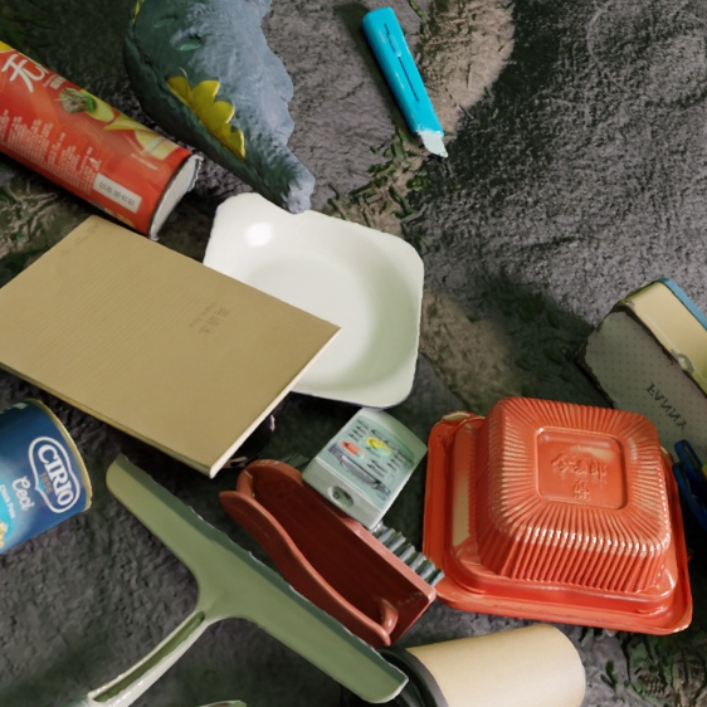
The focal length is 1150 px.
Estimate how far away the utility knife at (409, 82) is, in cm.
99.8
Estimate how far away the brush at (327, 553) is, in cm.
72.7
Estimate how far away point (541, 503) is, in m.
0.74
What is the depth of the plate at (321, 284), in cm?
83.3
